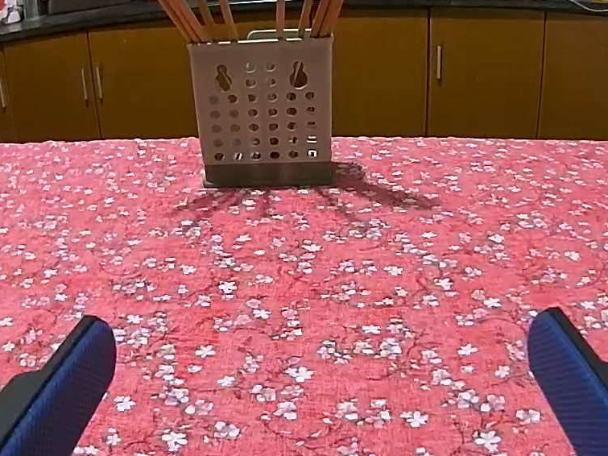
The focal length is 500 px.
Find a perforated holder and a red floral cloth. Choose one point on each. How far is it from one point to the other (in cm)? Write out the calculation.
Perforated holder: at (263, 92), depth ≈ 45.1 cm
Red floral cloth: at (325, 430), depth ≈ 21.7 cm
Difference in the image plane ≈ 20.6 cm
Depth difference = 45.1 - 21.7 = 23.4 cm
Total distance = √(difference in the image plane² + depth difference²) = √(20.6² + 23.4²) = 31.2 cm
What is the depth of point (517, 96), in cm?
161.7
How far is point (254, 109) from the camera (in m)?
0.46
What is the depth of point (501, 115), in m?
1.65
